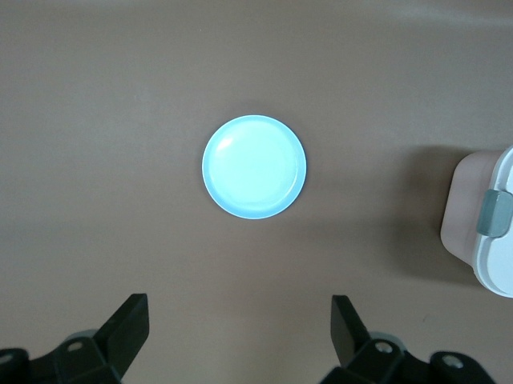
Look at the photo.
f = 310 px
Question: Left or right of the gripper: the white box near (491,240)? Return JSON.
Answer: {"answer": "right"}

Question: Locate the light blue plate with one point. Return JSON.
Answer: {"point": [254, 167]}

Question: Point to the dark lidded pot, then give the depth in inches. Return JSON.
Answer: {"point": null, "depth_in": null}

